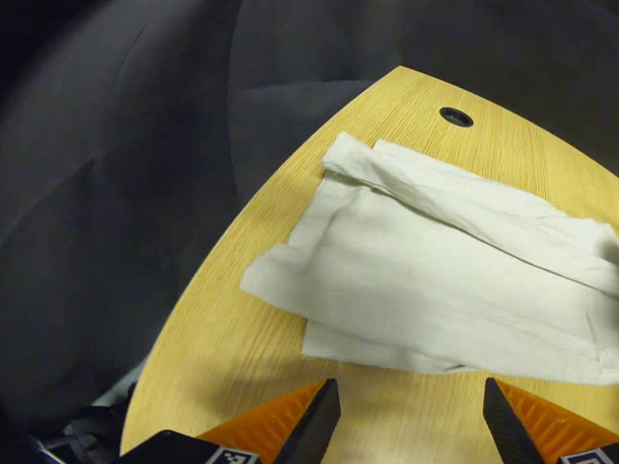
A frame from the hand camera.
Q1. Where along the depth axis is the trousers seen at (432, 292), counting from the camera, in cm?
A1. 21.6 cm

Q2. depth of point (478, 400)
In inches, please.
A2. 6.4 in

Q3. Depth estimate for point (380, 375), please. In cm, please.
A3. 17.9 cm

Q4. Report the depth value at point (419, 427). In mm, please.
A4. 155 mm

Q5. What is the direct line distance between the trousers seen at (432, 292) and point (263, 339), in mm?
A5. 134 mm

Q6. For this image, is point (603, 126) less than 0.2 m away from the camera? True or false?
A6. false

